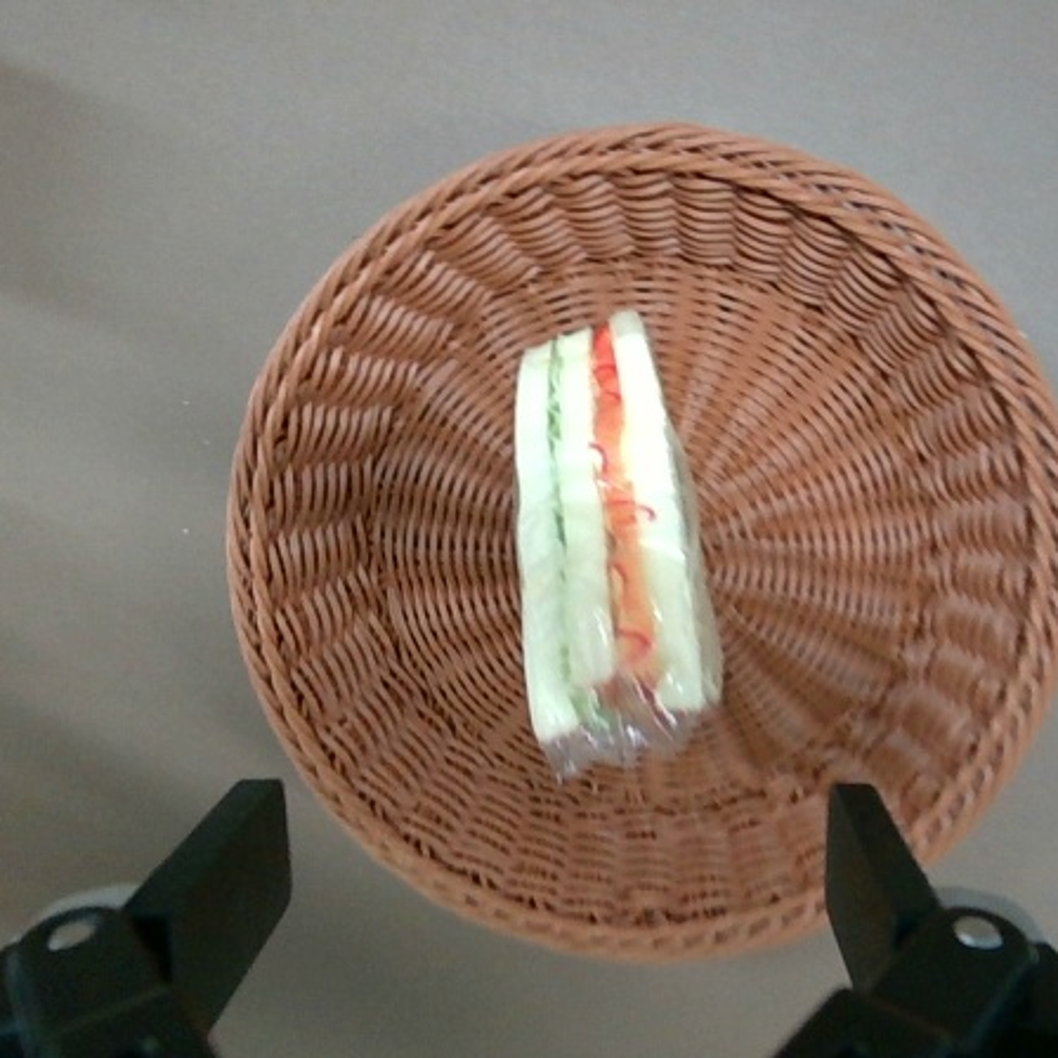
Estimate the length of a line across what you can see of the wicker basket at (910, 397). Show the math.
Real size ~ 29.1 cm
Opposite edges: (286, 750), (1017, 330)
Apparent size = sqrt((1017 - 286)**2 + (750 - 330)**2) = 843 px
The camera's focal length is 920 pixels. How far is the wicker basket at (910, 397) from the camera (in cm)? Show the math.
Depth = focal length * real size / apparent size = 920 * 29.1 / 843 = 31.8 cm
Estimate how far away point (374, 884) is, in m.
0.396
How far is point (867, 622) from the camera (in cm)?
35.3
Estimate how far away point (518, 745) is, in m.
0.370
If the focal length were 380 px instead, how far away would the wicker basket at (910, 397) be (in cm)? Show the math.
Depth = focal length * real size / apparent size = 380 * 29.1 / 843 = 13.1 cm
